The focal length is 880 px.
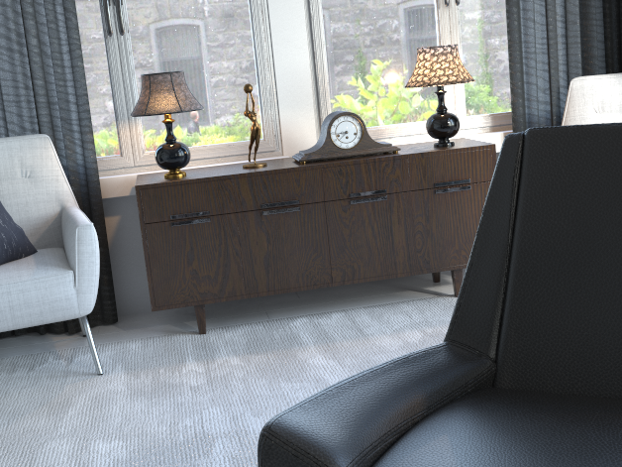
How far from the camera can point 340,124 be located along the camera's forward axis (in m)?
3.40

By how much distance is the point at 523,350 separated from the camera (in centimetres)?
168

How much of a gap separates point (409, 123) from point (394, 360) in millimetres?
2358

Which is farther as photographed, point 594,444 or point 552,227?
point 552,227

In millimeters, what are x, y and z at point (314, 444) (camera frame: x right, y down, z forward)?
(5, 319, 1331)

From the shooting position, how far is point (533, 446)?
1.37 meters

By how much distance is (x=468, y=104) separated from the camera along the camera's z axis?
3.92 meters

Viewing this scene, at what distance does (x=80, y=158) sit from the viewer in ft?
11.7

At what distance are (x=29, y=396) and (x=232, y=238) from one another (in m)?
0.92

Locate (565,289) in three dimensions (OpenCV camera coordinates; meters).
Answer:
(0.48, 0.10, 1.66)

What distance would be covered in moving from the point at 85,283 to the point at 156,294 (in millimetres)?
374

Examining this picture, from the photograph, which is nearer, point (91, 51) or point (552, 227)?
point (552, 227)

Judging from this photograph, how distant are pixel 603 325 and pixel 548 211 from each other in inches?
9.4

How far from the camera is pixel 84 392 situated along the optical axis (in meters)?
2.89

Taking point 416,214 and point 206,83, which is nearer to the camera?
point 416,214

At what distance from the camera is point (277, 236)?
335 centimetres

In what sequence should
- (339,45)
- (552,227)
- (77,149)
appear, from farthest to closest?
1. (339,45)
2. (77,149)
3. (552,227)

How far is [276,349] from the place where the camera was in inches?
123

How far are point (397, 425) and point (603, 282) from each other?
48 cm

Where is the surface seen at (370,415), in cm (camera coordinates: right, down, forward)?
(10, 30, 146)

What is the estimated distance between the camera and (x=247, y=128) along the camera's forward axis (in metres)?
3.77

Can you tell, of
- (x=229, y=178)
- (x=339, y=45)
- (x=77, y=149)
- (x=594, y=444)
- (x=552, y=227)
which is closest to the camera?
(x=594, y=444)

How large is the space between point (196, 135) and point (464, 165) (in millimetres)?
1141
